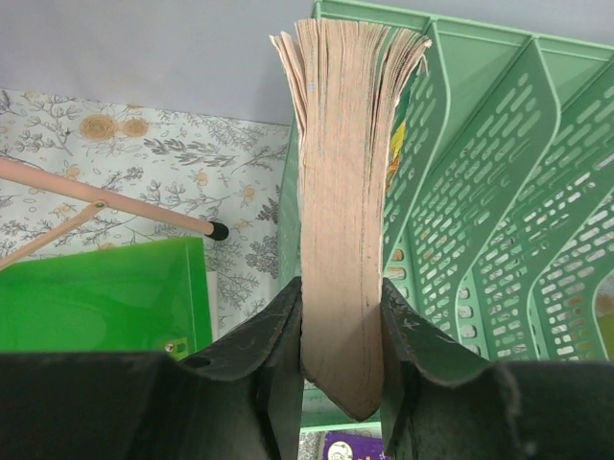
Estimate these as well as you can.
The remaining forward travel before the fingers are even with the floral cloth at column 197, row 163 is 12.0in.
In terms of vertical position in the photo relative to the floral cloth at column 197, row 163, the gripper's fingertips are further down.
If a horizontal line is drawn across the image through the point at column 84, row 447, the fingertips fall above it.
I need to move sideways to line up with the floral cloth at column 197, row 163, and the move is 7.1in left.
